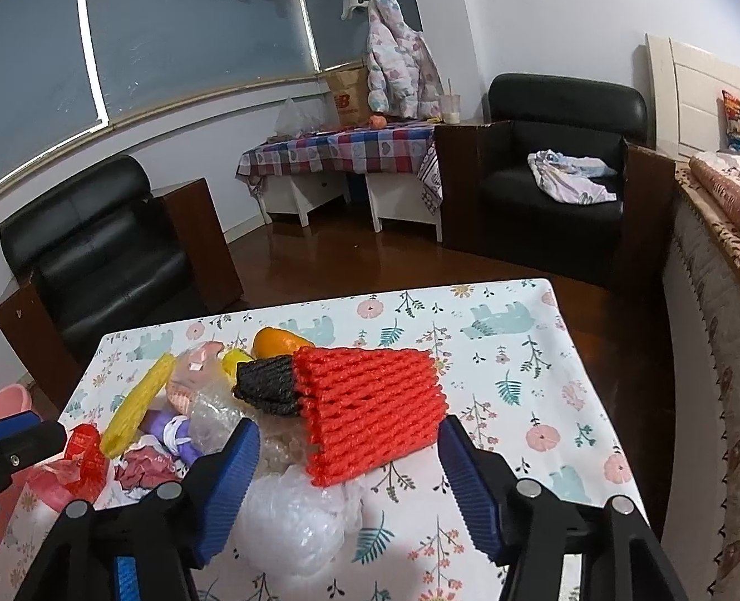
How far into the scene is the spot at (x=546, y=456), counting from the camera?
A. 171 mm B. 327 mm C. 46 mm D. 89 mm
Answer: A
Is the distance from the camera to the spot at (x=284, y=199) greater than the distance to the spot at (x=235, y=440)?
A. Yes B. No
Answer: A
Can you tell me which is farther away, the spot at (x=97, y=452) or the spot at (x=539, y=142)?
A. the spot at (x=539, y=142) B. the spot at (x=97, y=452)
Answer: A
Which is further into the scene, the spot at (x=92, y=157) or the spot at (x=225, y=455)?
A. the spot at (x=92, y=157) B. the spot at (x=225, y=455)
Answer: A
How far is the spot at (x=92, y=157) located from the spot at (x=97, y=452)?
A. 1094 mm B. 1713 mm
Answer: B
Give an estimate of the distance between the spot at (x=539, y=142) and the spot at (x=225, y=455).
A. 1640 mm B. 905 mm
Answer: A
For the log: distance between the spot at (x=284, y=199) and the spot at (x=235, y=440)?
A. 2051 mm B. 1331 mm
Answer: A
